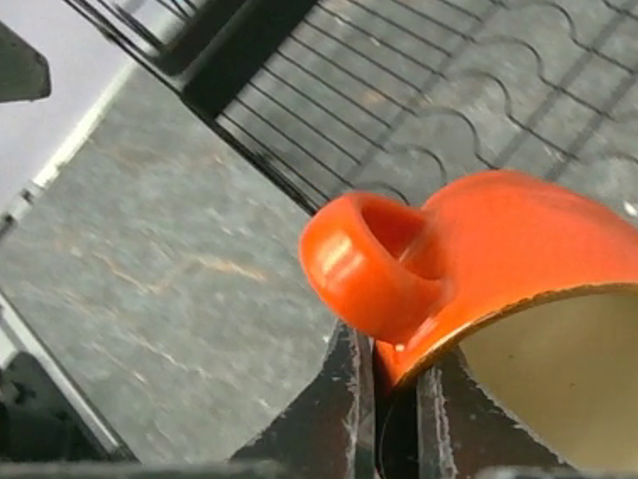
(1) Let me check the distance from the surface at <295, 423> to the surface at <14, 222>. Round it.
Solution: Around 75 cm.
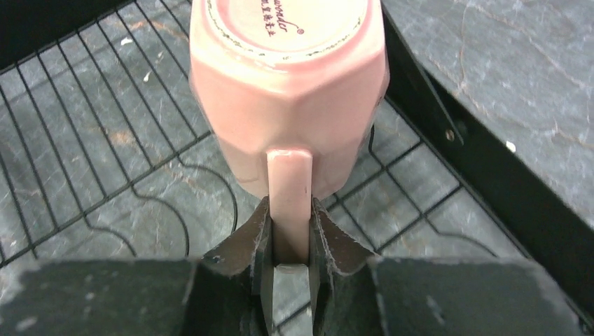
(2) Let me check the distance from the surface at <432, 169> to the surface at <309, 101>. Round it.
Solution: Around 13 cm.
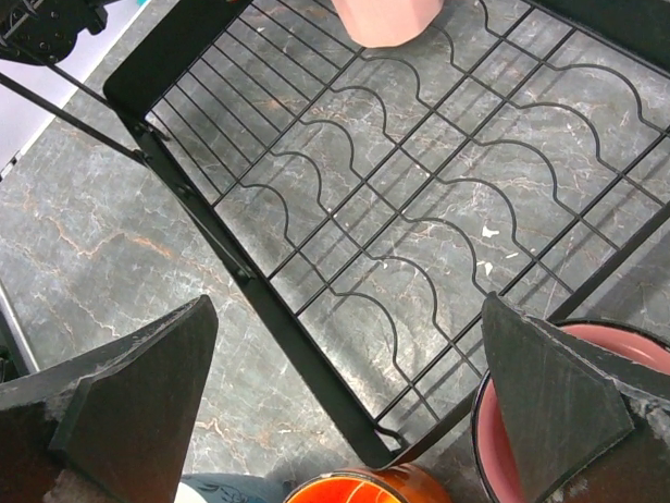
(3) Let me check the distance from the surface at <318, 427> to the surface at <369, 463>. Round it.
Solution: Around 10 cm.
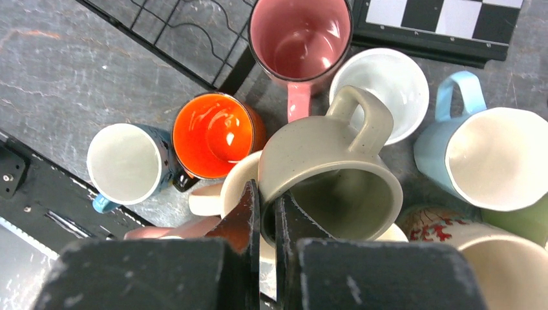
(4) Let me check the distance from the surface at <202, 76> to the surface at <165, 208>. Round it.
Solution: Around 19 cm.
